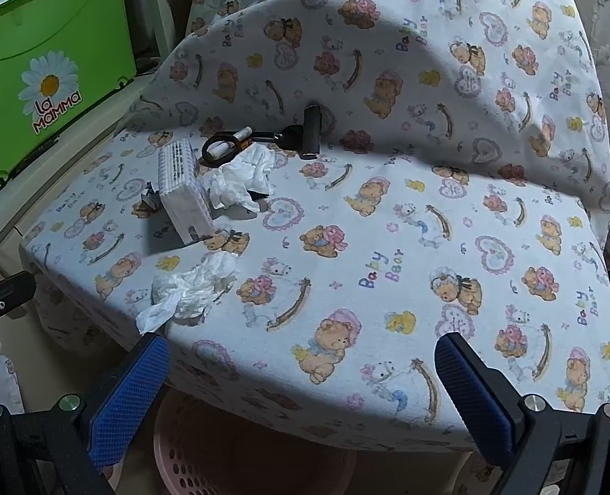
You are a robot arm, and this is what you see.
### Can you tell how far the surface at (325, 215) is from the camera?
9.6 in, roughly.

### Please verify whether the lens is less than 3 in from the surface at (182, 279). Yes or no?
no

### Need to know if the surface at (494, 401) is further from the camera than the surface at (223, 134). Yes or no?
no

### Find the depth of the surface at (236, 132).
Its depth is about 13.1 in.

